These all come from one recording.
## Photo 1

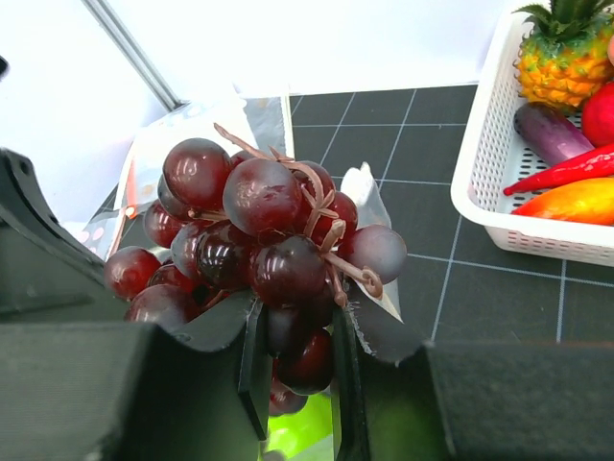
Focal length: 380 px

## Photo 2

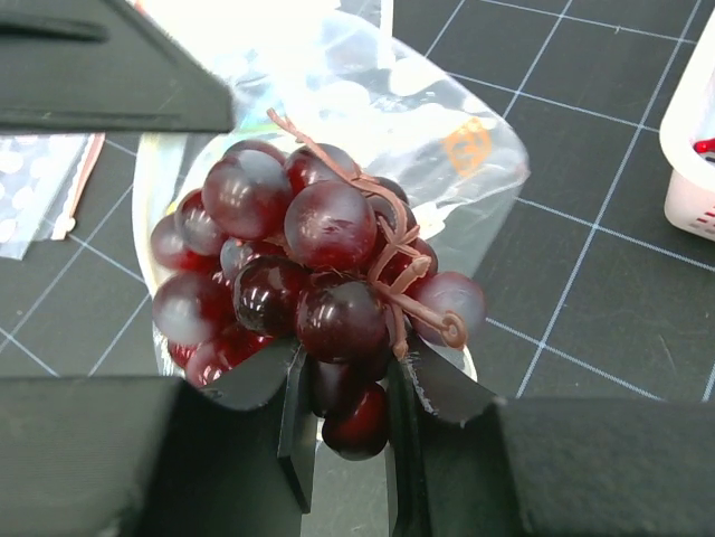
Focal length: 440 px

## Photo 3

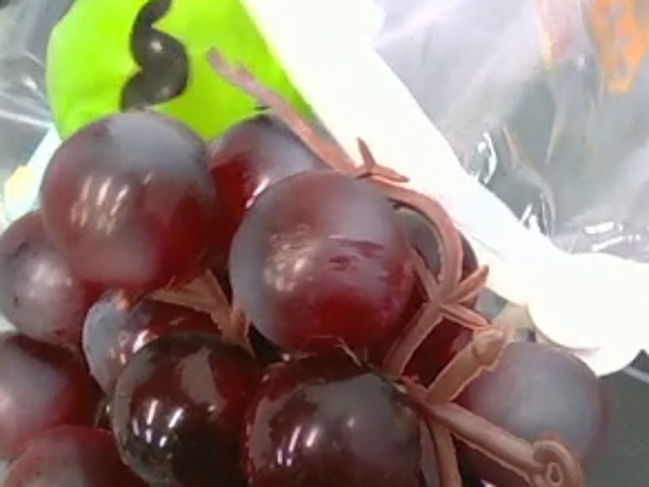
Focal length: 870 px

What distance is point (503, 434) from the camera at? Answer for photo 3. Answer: 10.7 cm
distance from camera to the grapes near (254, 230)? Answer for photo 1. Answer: 9.8 cm
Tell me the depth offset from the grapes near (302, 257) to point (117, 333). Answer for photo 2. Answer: 28.7 cm
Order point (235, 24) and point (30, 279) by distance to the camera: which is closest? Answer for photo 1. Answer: point (30, 279)
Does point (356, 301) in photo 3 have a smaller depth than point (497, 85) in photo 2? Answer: yep
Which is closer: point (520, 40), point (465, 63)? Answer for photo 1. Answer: point (520, 40)
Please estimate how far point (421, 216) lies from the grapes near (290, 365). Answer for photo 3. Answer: 2.7 cm
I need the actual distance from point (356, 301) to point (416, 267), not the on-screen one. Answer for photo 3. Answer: 1.2 cm
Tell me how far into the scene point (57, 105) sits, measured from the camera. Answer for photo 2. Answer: 10.8 cm
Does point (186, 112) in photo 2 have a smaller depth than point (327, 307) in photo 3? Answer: nope
